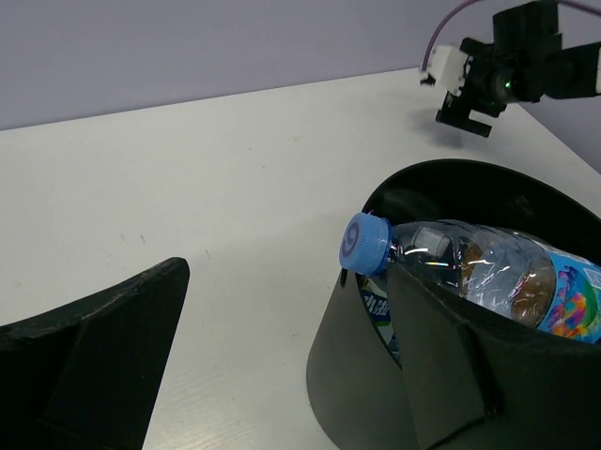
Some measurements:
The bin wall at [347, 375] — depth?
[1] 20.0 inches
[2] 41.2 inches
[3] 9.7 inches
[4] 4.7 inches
3
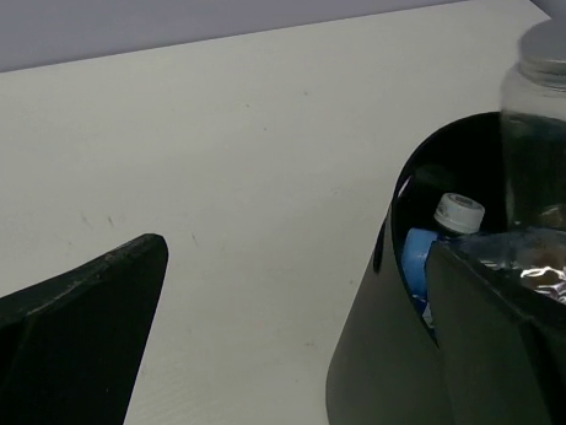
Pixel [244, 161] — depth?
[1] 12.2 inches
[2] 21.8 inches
2
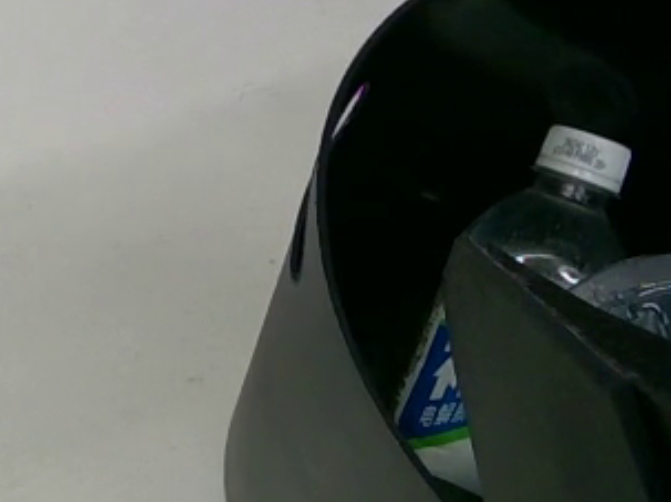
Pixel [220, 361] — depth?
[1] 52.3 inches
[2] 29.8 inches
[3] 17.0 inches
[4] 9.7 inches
3
